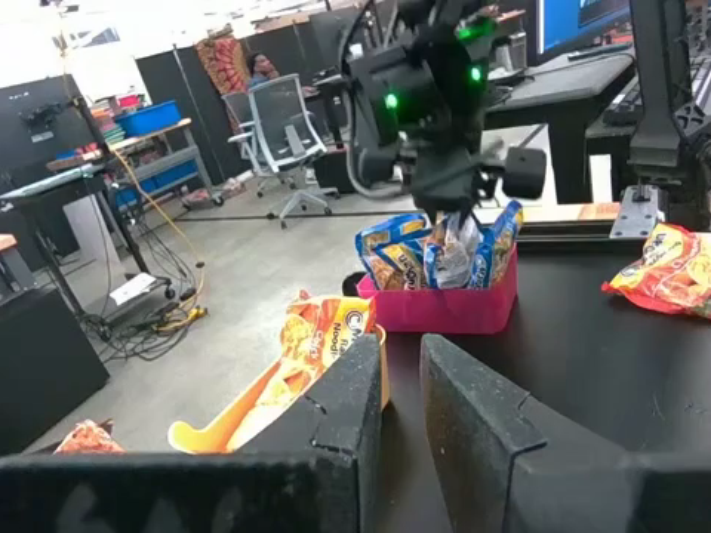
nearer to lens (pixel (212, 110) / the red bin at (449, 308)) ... the red bin at (449, 308)
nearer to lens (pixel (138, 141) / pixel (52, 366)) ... pixel (52, 366)
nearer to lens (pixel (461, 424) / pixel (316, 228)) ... pixel (461, 424)
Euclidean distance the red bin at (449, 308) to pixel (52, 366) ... 2.3 meters
